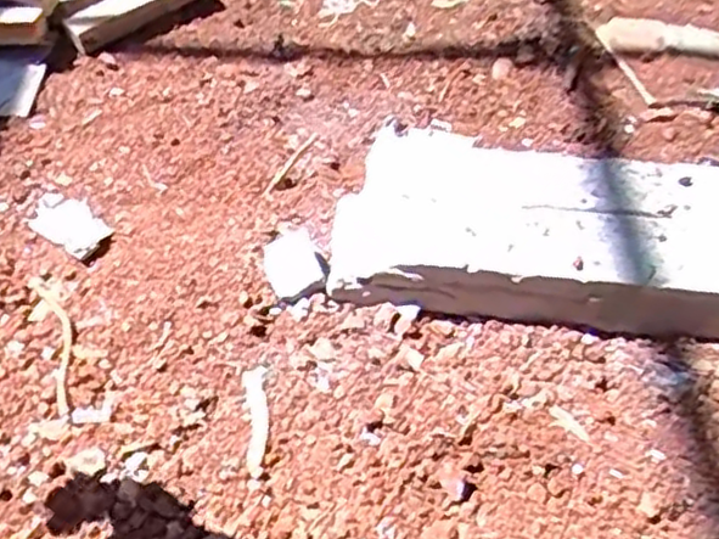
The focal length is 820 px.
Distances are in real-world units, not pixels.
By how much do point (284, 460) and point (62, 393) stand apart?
236mm

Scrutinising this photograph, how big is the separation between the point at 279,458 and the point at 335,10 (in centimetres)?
81.1

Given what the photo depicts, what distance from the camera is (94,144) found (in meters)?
1.093

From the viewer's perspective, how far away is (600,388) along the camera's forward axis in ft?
2.627

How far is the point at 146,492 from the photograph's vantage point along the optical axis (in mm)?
734

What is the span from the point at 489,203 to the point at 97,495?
0.492 m

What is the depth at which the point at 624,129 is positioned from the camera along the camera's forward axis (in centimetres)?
110.5

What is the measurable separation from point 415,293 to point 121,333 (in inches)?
12.52

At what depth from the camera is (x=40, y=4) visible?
1207 mm

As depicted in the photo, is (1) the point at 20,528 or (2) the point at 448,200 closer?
(1) the point at 20,528

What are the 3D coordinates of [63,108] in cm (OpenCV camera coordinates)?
(-41.8, -22.7, 114.8)

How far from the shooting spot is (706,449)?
0.754 m

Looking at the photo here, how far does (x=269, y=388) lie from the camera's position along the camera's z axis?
81.7 centimetres

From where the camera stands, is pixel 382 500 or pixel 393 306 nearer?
pixel 382 500

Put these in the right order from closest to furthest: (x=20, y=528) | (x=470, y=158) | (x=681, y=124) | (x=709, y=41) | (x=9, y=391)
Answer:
(x=20, y=528), (x=9, y=391), (x=470, y=158), (x=681, y=124), (x=709, y=41)

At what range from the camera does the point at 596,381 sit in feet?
2.642

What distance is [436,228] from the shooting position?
0.867 meters

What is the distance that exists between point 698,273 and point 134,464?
1.870 feet

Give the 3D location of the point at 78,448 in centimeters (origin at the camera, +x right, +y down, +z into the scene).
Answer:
(-26.7, 17.0, 76.2)

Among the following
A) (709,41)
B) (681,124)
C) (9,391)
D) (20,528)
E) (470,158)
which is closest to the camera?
(20,528)

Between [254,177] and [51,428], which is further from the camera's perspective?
[254,177]

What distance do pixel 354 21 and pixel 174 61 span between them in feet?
0.955

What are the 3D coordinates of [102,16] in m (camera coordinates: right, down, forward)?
(-0.409, -0.402, 1.300)
